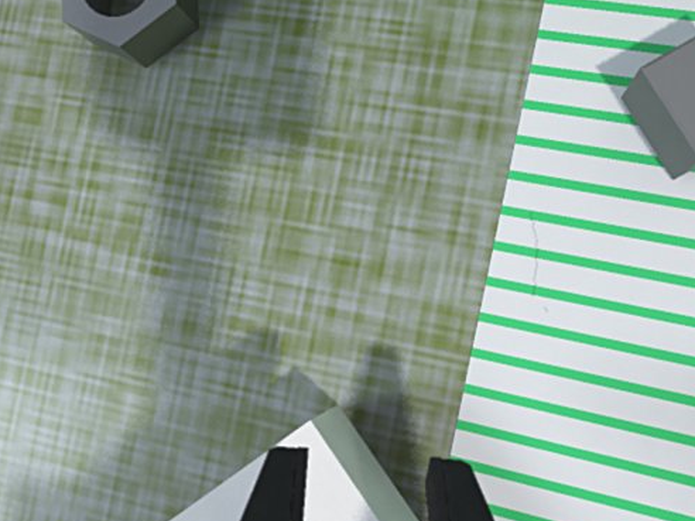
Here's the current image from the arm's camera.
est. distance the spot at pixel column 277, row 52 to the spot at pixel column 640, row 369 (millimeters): 123
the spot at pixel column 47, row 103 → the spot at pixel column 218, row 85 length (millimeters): 52
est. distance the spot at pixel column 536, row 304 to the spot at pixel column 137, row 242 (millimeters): 107
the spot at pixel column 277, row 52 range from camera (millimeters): 203
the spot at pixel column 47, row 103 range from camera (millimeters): 214
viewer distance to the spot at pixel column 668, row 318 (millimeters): 181
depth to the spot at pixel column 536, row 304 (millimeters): 186
